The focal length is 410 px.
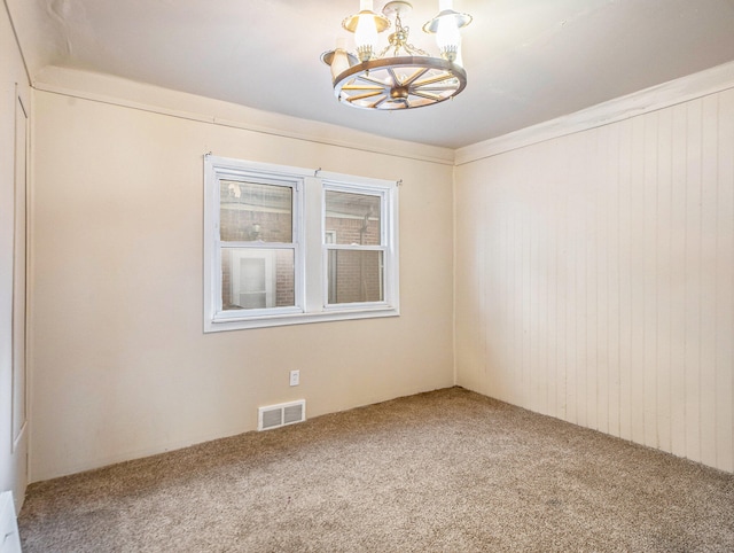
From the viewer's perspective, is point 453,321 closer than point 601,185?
No

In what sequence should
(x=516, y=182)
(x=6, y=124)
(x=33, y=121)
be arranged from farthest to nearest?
(x=516, y=182), (x=33, y=121), (x=6, y=124)

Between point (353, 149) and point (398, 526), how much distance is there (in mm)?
2862

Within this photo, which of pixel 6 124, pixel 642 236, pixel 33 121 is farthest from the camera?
pixel 642 236

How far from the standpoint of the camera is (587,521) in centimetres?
200

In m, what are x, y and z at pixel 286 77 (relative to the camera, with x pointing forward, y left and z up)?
(2.59, 0.50, 1.24)

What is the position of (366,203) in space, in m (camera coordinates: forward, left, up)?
(3.89, 0.01, 0.68)

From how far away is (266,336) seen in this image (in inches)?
126

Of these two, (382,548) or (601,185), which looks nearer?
(382,548)

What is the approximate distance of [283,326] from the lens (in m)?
3.29

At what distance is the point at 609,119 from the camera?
9.78ft

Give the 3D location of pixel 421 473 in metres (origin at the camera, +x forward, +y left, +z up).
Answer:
(2.50, -0.33, -1.18)

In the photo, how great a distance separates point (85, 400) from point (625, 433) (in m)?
3.60

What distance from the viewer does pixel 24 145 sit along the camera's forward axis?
2230 millimetres

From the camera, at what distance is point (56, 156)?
2.46 meters

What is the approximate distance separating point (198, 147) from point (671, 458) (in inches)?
148

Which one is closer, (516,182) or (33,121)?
(33,121)

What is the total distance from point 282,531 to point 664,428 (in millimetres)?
2506

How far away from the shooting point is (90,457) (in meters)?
2.55

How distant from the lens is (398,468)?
8.38 ft

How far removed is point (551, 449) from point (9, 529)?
2903 mm

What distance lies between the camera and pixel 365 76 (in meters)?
1.80

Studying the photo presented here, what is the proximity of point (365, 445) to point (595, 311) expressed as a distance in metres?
1.98
